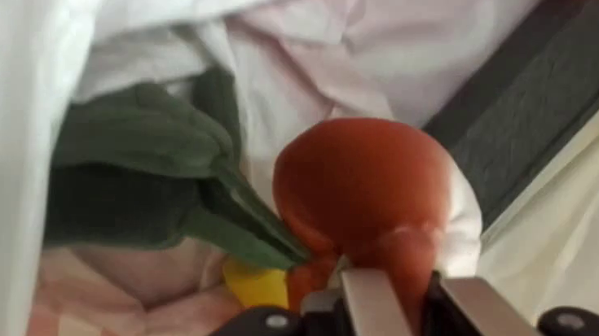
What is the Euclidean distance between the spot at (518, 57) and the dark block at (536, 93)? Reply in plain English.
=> About 0.020 meters apart.
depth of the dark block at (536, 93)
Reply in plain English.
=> About 0.305 meters.
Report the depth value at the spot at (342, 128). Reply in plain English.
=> Estimated at 0.153 meters.
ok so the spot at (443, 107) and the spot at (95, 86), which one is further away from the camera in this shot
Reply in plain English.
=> The spot at (443, 107) is more distant.
